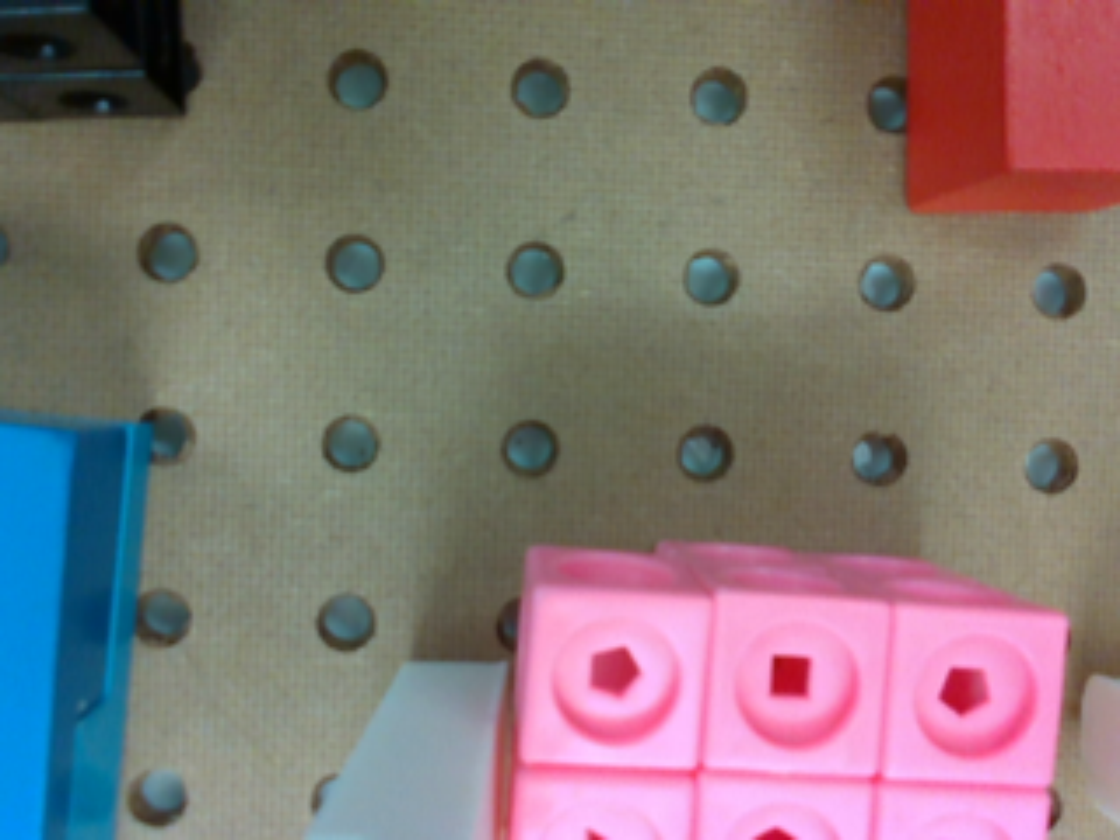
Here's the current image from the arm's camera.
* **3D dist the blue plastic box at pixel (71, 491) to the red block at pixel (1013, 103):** 4.6 inches
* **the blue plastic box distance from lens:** 4.8 inches
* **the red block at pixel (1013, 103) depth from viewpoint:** 5.0 inches
